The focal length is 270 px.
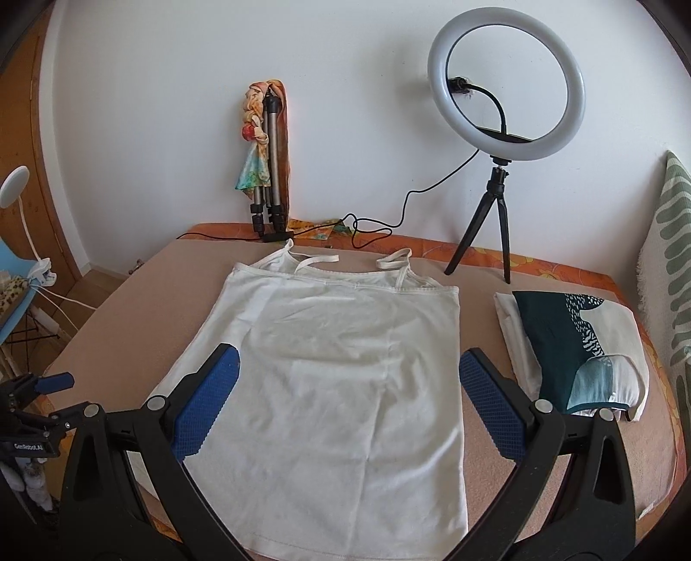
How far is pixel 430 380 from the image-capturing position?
27.7cm

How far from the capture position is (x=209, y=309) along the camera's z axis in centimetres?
38.1

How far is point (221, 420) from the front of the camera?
23.0cm

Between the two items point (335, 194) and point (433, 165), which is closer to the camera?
point (433, 165)

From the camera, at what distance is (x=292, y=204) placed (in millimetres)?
594

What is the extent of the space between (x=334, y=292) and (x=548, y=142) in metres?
0.41

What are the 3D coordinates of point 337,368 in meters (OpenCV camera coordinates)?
(-0.011, 0.112, 0.294)

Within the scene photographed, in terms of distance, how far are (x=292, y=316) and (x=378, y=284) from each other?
0.15 metres

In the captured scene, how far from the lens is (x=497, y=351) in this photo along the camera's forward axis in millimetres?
309

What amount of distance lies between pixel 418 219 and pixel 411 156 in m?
0.14

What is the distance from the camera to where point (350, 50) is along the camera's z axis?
1.220 feet

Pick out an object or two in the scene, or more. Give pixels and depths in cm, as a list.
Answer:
- folded tripod (274, 155): 47.9 cm
- small tripod (496, 188): 38.1 cm

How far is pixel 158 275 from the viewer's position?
0.46 meters

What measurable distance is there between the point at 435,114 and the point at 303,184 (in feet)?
1.03

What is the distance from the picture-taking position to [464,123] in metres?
0.34

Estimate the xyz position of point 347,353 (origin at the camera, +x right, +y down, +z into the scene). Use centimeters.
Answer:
(0.0, 10.0, 31.4)

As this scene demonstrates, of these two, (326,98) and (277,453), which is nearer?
(277,453)

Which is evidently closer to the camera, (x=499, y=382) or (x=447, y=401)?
(x=499, y=382)
